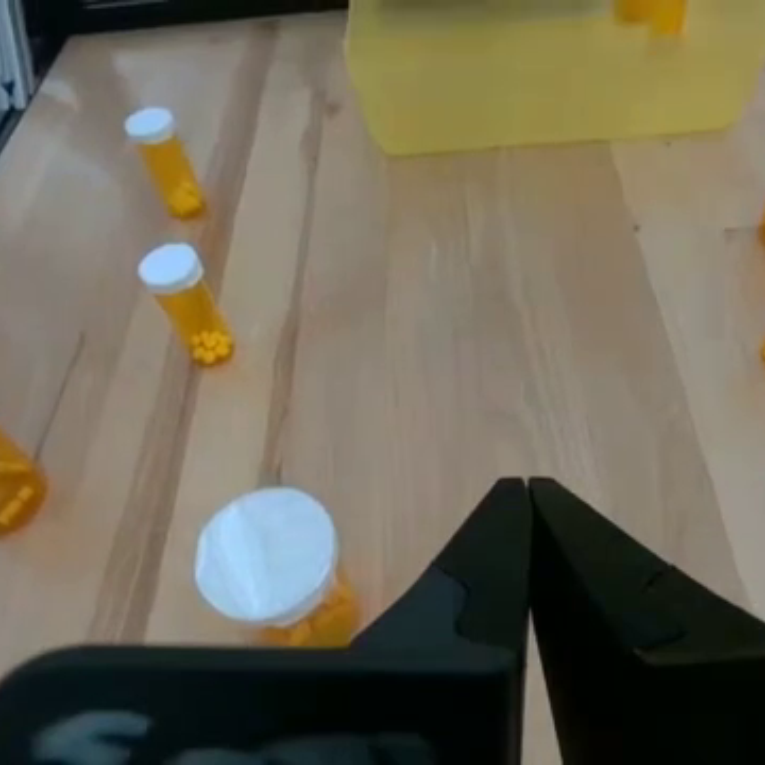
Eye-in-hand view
remaining stroke from the fingertips to the small amber medicine bottle @ <147, 126> - 30.6 cm
shift to point the gripper at the small amber medicine bottle @ <147, 126> - Left by 18.2 cm; up by 5.6 cm
